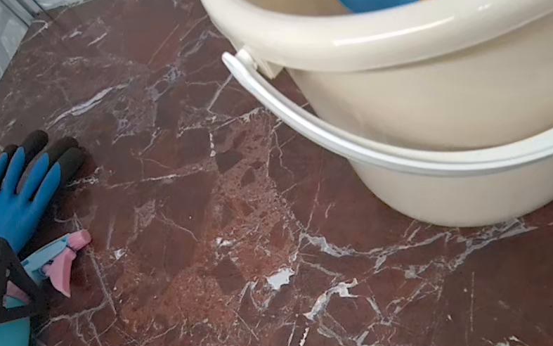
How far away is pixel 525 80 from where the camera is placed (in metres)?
0.18

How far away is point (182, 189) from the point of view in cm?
44.3

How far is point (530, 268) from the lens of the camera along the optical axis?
0.27 metres

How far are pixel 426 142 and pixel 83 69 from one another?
53.9 centimetres

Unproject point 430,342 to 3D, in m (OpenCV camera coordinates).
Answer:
(0.094, 0.095, 0.269)

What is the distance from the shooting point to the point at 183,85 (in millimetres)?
524

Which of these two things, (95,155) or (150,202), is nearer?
(150,202)

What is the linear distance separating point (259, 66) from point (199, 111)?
0.982 feet

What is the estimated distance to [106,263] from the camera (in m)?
0.44

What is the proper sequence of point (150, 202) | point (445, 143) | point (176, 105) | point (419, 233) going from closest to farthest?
point (445, 143)
point (419, 233)
point (150, 202)
point (176, 105)

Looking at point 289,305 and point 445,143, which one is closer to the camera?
point 445,143

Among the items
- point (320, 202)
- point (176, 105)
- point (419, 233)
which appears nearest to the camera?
point (419, 233)

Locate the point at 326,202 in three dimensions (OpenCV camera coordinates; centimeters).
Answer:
(3.9, 2.2, 36.0)

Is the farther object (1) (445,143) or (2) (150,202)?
(2) (150,202)

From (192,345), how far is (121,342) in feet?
0.23

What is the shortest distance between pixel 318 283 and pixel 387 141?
0.465 feet

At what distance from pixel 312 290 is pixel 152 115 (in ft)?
0.92

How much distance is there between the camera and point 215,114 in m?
0.47

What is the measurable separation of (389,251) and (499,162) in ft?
0.47

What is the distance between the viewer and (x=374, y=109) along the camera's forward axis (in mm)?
196

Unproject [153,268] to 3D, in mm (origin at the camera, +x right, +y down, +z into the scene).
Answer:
(-104, 78, 409)

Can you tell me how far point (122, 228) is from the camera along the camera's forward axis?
0.45m

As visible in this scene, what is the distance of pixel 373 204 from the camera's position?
339 millimetres
